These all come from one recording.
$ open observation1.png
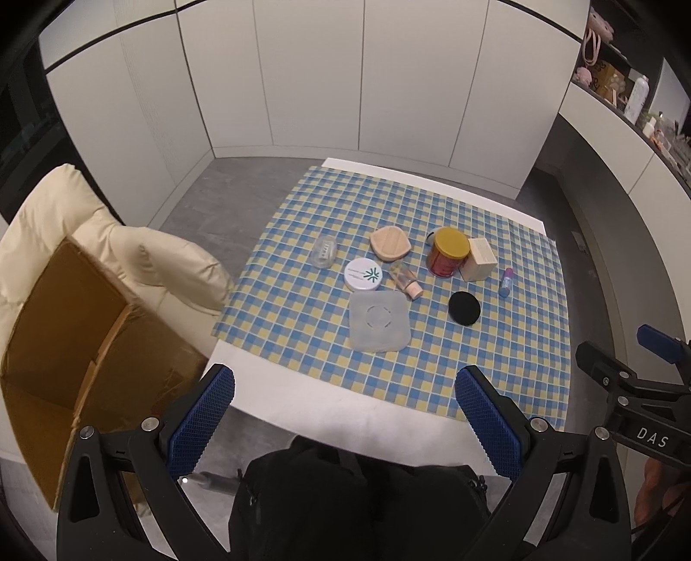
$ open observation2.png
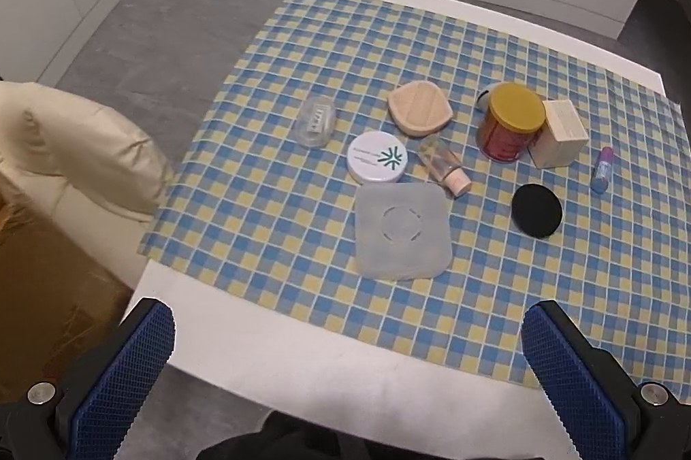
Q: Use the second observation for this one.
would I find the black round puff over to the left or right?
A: Right
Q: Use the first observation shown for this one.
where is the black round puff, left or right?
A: Right
